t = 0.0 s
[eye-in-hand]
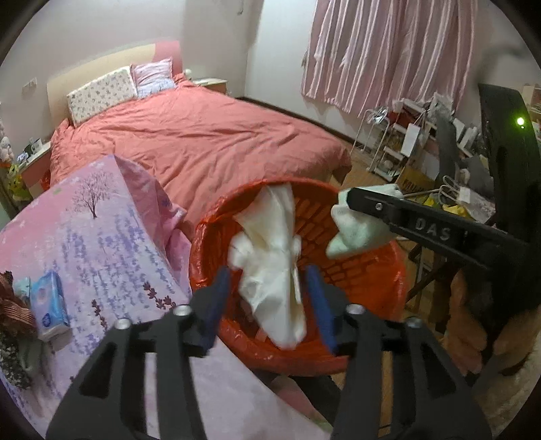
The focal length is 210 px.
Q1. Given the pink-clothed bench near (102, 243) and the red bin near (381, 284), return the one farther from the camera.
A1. the red bin

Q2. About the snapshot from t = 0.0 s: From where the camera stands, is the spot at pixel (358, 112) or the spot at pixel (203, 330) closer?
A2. the spot at pixel (203, 330)

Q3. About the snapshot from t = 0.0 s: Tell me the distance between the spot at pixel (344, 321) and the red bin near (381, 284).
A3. 22.4cm

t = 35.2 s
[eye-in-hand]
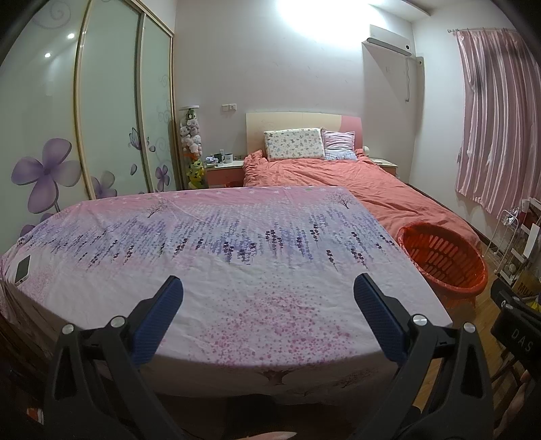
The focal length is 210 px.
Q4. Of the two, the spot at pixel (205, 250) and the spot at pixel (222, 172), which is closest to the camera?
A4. the spot at pixel (205, 250)

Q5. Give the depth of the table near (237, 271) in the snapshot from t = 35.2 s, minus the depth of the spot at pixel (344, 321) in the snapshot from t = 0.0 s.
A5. 26.0cm

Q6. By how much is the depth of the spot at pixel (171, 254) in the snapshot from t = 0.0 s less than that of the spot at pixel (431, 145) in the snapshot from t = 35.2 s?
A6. 173.8cm

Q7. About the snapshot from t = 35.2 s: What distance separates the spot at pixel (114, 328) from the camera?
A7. 5.8cm

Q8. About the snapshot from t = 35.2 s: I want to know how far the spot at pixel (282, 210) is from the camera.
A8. 54.1cm

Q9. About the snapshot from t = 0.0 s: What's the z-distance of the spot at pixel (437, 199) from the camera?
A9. 114.1cm

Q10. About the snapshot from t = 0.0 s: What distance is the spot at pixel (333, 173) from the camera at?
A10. 124.2cm

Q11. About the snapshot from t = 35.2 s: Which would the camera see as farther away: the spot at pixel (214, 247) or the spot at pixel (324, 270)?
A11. the spot at pixel (214, 247)

